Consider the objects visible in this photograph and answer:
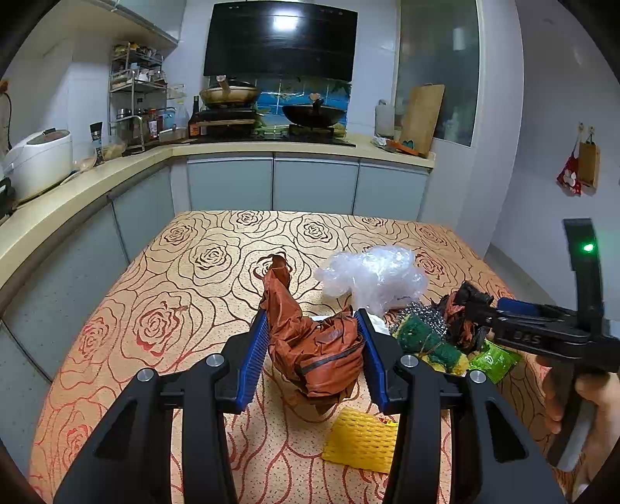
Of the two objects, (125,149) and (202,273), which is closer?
(202,273)

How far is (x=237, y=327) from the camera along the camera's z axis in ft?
0.782

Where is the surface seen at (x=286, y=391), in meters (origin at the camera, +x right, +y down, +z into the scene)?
(-0.020, 0.115, 0.182)

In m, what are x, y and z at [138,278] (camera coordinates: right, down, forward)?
(-0.248, 0.031, 0.281)

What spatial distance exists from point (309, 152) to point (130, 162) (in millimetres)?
672

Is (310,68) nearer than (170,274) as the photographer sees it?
No

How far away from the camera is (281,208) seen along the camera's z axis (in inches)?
39.50

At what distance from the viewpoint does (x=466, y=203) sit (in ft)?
2.698

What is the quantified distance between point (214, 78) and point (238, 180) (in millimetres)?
765

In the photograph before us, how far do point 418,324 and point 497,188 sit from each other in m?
1.056

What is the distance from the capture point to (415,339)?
16.1cm

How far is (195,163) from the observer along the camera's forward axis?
0.835 meters

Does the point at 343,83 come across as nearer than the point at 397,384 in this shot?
No

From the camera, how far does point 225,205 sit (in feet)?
3.124

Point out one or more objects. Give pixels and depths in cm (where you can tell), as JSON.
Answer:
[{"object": "yellow foam net", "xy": [360, 440]}, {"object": "crumpled orange-brown bag", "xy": [314, 345], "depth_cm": 9.7}, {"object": "rose-patterned table", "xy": [163, 279], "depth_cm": 28.8}]

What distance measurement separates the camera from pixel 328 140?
1.024 metres

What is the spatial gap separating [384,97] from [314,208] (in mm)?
978

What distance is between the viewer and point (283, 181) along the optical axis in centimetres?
94.1
